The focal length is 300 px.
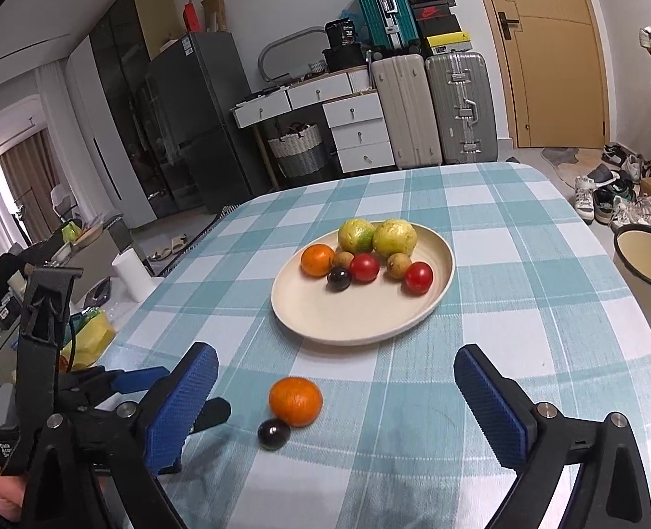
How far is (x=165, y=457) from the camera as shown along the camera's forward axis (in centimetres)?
6.2

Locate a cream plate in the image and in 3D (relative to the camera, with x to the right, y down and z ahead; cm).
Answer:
(322, 313), at (-0.3, 5.1, 30.2)

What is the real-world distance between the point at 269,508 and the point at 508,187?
527mm

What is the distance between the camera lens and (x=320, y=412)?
21.2 centimetres

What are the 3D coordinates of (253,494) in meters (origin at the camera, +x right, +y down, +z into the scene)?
(-0.054, 0.167, 0.162)

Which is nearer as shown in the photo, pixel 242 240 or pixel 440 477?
pixel 440 477

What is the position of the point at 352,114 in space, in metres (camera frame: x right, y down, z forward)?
(0.157, -0.892, 1.596)

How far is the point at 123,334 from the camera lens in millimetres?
392

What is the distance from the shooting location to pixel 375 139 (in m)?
1.662

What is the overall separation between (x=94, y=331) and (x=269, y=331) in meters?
0.509

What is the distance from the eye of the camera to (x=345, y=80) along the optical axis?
1494 millimetres

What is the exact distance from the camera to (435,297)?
0.266m

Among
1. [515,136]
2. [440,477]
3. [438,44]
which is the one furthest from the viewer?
[515,136]

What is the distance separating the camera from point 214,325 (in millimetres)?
346

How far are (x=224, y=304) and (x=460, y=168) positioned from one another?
498 millimetres

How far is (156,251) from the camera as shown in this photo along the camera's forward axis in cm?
206.7

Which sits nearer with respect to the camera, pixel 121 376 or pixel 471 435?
pixel 471 435

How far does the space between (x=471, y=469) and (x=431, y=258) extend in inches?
8.90

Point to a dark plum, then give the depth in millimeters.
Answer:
[273, 434], 185 millimeters
